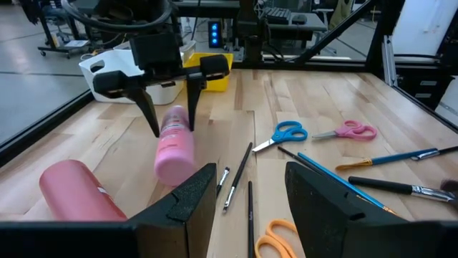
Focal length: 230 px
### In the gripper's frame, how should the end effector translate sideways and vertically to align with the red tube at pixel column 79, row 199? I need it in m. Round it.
left: 0.15 / down: 0.08

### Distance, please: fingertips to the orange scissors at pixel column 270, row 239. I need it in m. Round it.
0.16

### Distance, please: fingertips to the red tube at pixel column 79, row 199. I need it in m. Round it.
0.19

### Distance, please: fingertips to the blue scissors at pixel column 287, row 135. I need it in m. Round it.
0.30

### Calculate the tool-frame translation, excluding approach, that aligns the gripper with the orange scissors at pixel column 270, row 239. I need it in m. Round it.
right: 0.03 / down: 0.13

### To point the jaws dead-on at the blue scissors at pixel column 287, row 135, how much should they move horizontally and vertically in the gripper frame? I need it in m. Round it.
right: 0.08 / down: 0.09

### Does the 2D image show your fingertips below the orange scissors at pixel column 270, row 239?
no

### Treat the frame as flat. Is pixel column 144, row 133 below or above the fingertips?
above

